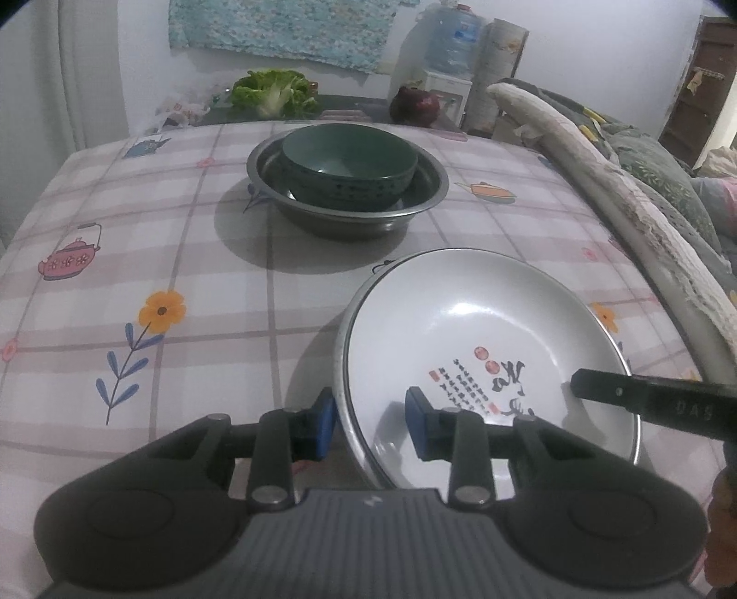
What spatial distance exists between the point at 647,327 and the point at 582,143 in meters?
0.389

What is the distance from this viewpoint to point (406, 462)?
0.150 metres

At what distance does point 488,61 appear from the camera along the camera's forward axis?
4.966 ft

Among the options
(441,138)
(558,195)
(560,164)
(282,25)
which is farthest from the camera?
(282,25)

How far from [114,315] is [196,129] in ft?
1.105

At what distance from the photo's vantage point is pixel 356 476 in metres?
0.161

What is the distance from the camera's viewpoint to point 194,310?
0.681 ft

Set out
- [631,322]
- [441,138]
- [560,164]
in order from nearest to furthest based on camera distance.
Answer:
[631,322]
[441,138]
[560,164]

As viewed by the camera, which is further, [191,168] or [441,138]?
[441,138]

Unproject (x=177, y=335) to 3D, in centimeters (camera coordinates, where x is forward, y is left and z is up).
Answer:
(19.4, 12.4, -1.4)

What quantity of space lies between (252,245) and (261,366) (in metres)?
0.109

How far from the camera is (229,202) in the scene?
0.939 ft

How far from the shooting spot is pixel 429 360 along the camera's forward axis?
19.3 centimetres

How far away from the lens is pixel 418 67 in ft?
5.182

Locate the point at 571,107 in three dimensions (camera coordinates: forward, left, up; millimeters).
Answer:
(719, -569, 583)

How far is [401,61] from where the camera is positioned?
1627 millimetres

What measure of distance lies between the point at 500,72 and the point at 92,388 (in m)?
2.213

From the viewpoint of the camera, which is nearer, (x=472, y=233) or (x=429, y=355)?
(x=429, y=355)

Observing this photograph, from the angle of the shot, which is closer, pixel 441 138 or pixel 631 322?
pixel 631 322

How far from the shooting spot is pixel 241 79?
0.501 meters

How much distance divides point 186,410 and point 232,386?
0.102 feet

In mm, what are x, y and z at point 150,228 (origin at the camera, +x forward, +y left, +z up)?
(252, 195, 75)

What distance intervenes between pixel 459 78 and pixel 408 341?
1.912 m
